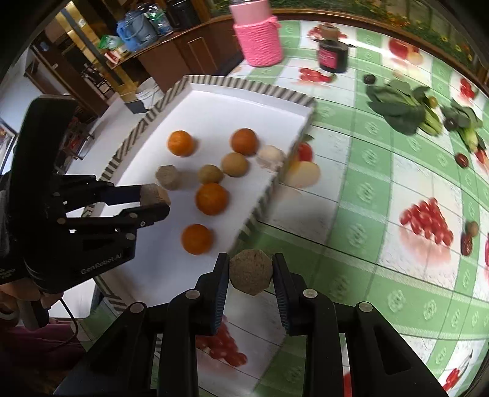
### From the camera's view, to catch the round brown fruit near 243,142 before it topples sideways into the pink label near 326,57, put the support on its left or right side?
right

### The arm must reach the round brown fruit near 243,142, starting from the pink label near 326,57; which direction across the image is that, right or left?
left

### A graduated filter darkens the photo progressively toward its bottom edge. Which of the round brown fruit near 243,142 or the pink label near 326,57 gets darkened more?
the round brown fruit

